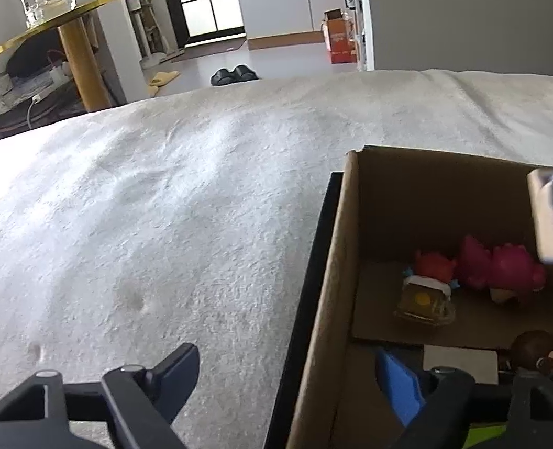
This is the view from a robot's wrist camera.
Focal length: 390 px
Is the surface at (541, 144) more in the foreground than the magenta spiky toy @ (500, 267)? True or false?
Answer:
False.
Is it the red-topped yellow toy @ (427, 291) or the surface at (46, 99) that's closer to the camera?
Answer:
The red-topped yellow toy @ (427, 291).
What is the true 3D distance from the surface at (502, 70) to the magenta spiky toy @ (500, 267)?
Answer:
1.489 meters.
Camera-to-surface at (480, 307) range?
Answer:
0.212 meters.
So how far is the red-topped yellow toy @ (427, 291) from the surface at (325, 66)?
Answer:
2.001 meters.
If I'm looking through this camera, how far away is the surface at (325, 66)?
Answer:
1.981 meters.
